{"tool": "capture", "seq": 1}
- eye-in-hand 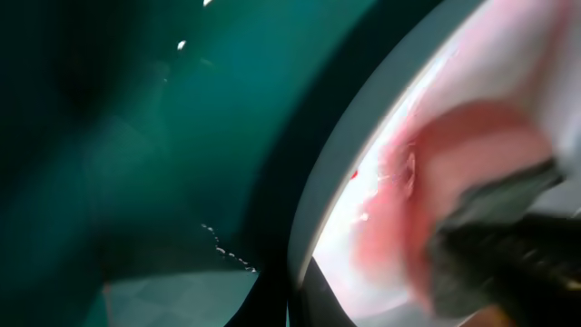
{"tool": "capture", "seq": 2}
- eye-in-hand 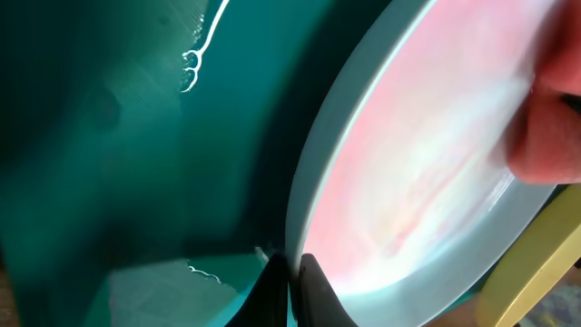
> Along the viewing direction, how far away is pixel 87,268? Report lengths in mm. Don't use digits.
Seventy-three millimetres.
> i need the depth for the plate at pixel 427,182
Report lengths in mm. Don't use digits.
One hundred twenty-five millimetres.
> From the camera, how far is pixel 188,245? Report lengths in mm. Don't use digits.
Eighty-six millimetres.
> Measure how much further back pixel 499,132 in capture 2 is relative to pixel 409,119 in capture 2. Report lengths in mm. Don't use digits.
Thirty-five millimetres.
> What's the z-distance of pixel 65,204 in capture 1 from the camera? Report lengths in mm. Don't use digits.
Sixty-one millimetres.
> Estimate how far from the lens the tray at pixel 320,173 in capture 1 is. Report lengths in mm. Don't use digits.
Eighty-four millimetres.
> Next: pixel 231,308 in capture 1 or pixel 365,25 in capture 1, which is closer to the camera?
Pixel 365,25 in capture 1.
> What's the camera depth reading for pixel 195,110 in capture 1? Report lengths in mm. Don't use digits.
Sixty-four millimetres.
